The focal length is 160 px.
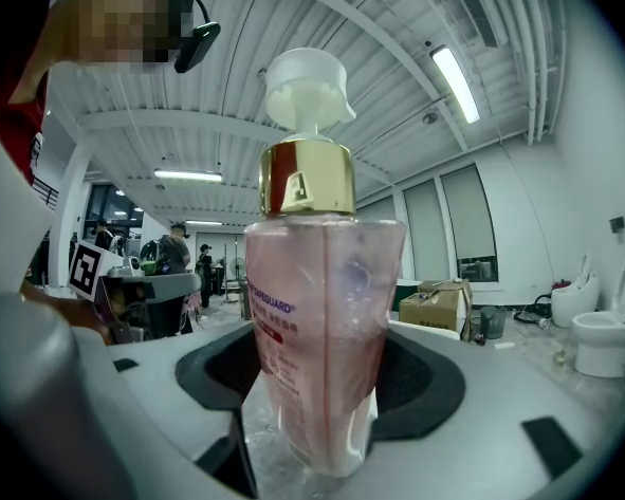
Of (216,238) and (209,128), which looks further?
(216,238)

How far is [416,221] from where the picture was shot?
124.76 inches

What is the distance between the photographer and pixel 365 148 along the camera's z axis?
2.163 metres

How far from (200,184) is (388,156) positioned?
165.84 inches

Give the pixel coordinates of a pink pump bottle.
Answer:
[320, 333]

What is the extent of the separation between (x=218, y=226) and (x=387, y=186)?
560.2 centimetres

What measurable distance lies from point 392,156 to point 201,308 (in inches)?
225.80

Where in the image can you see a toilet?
(610, 340)

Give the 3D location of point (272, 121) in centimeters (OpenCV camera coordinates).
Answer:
(-57.4, -180.5, 182.6)

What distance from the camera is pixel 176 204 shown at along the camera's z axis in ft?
13.386

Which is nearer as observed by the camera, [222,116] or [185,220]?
[222,116]

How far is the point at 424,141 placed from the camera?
6.817 ft

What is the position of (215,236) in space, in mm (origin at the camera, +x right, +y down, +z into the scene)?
(-3501, -474, 5233)

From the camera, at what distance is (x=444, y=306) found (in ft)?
4.563

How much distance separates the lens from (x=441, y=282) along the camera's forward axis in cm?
205.4

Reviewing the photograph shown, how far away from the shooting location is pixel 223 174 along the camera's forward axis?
3.018 metres

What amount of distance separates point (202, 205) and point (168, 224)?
6.104 feet

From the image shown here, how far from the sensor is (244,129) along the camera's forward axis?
177.9cm

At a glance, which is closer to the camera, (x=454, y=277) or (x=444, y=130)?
(x=444, y=130)
